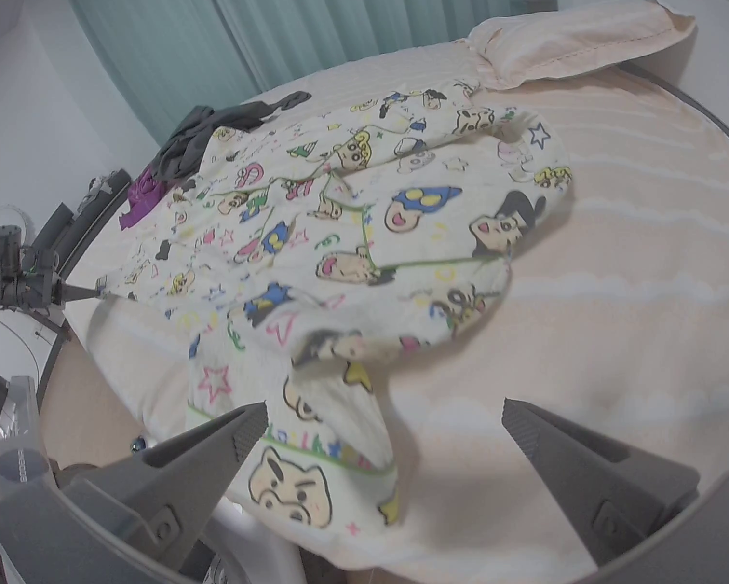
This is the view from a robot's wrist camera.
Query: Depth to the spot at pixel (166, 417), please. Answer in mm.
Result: 167 mm
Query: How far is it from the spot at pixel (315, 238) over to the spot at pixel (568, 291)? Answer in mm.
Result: 181 mm
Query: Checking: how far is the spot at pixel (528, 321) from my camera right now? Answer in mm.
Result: 120 mm
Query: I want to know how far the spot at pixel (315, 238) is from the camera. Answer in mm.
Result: 197 mm
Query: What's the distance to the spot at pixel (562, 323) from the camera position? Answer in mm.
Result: 112 mm
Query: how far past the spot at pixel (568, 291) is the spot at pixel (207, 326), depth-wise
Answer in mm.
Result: 68 mm
